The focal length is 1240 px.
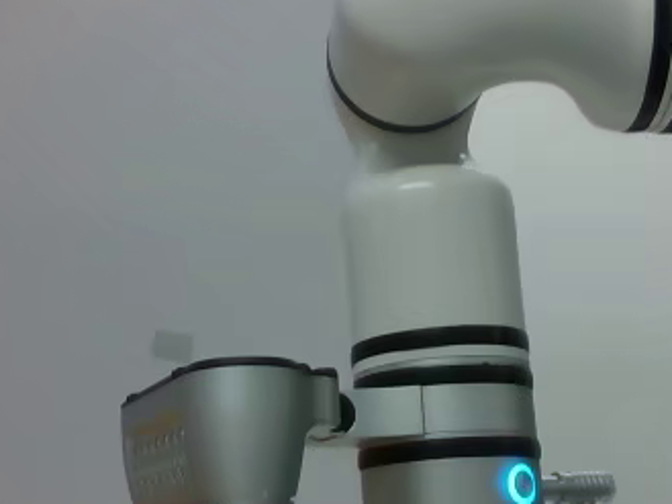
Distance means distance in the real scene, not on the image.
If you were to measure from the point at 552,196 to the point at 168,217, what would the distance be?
5.784 ft

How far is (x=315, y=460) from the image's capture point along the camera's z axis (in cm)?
83.0

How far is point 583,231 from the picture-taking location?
251.6cm

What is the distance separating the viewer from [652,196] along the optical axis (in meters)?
2.50

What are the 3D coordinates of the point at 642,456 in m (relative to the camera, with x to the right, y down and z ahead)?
(0.591, 0.398, 2.453)

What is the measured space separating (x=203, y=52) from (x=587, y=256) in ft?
5.74

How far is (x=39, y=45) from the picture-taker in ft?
2.89

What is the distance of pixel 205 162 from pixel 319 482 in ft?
0.77

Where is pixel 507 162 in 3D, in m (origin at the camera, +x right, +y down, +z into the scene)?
(0.342, -0.179, 2.557)

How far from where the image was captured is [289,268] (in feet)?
2.77

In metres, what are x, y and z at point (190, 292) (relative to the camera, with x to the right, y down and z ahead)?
(-0.100, 0.028, 0.851)

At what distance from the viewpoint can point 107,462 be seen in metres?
0.85

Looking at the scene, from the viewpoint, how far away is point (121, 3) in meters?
0.88

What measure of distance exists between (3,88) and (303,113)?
0.711 feet

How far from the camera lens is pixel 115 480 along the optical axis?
2.771ft

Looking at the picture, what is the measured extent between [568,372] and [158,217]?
1750 millimetres

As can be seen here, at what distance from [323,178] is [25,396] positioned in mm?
259

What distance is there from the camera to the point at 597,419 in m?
2.47
